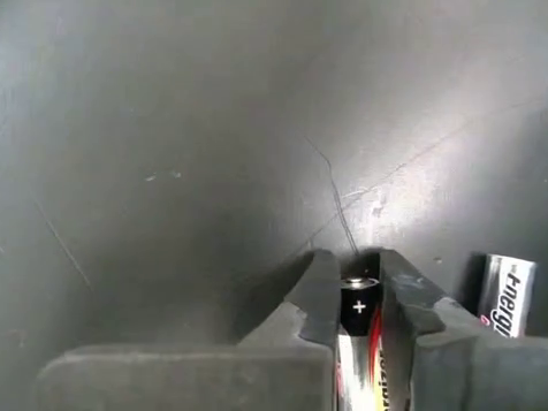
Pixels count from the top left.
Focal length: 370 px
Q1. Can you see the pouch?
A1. no

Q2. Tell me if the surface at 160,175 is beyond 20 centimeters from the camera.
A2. no

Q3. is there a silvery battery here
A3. yes

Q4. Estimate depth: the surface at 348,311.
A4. approximately 9 centimeters

